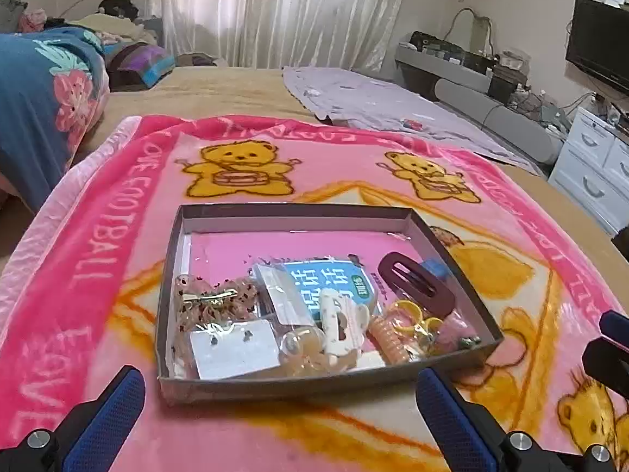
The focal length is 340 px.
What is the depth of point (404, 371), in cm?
24.2
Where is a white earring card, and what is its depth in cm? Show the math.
Location: (232, 350)
Opposite edges: (192, 357), (275, 339)
Apparent span = √((275 − 192)² + (357 − 339)²) = 85 px
Actual span ≈ 6.5 cm
Depth = focal length × actual span / apparent span = 340 × 6.5 / 85 = 26.0 cm
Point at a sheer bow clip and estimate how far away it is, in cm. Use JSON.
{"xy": [212, 301], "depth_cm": 27.3}
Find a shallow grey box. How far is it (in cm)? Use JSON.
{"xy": [305, 387], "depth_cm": 23.0}
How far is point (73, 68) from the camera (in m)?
0.388
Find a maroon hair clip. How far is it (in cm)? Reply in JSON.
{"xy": [415, 279], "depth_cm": 33.5}
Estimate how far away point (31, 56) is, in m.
0.294
